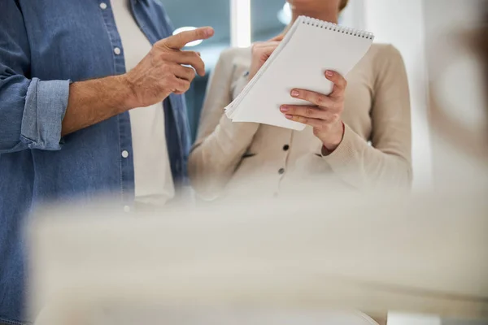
Q: What's your best estimate of how long the spiral notebook is? No need to be exact.
A: 0.2 m
Q: What's the distance from my viewpoint to the beige cardigan? No need to be exact.
A: 1.4 m
Q: Work out how far the spiral notebook is from the camera's viewpoint. No need to be exact.
A: 1.1 m
